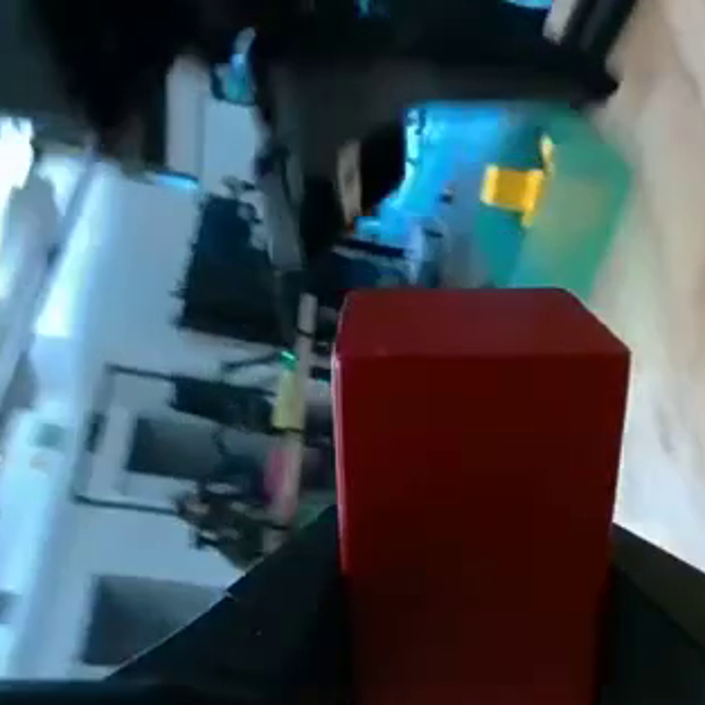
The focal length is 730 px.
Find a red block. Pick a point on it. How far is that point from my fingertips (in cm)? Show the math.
Where the fingertips would meet: pixel (464, 539), depth ~ 11.0 cm
Red block: pixel (483, 372), depth ~ 7.4 cm
Forward = object depth - fingertip depth = 7.4 - 11.0 = -3.6 cm
Right of the fingertips ~ -0.1 cm
Down from the fingertips ~ -2.3 cm
Straight-line distance = sqrt(forward**2 + right**2 + down**2) = sqrt((-3.6)**2 + (-0.1)**2 + (-2.3)**2) = 4.3 cm
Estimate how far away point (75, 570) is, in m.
3.722
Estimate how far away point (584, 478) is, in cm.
7.8
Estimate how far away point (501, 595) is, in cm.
8.3
